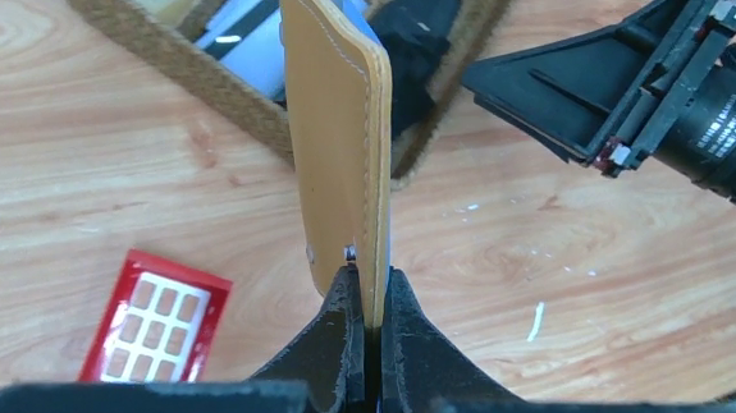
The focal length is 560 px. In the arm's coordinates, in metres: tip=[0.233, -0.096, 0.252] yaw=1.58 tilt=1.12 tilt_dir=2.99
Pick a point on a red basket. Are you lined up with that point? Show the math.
Red basket: pixel (164, 310)
Spot straight below the gripper: (260, 305)
Offset right in the image: about -0.061 m
Offset up in the image: about -0.004 m
Image right, in the arm's axes = (cos(yaw), sin(yaw)) = (cos(1.58), sin(1.58)) = (-0.009, 1.000)
Image up, in the arm's axes = (-sin(yaw), cos(yaw)) = (-1.000, -0.009)
Move = offset right * image right + offset up * image up = -0.061 * (-0.009, 1.000) + (-0.004) * (-1.000, -0.009) = (0.005, -0.061) m
New position = tip + move = (0.233, -0.096) + (0.005, -0.061) = (0.238, -0.157) m
Distance to move = sqrt(0.005^2 + (-0.061)^2) = 0.061 m
Lined up (within 0.02 m)? 0.061 >= 0.02, so no
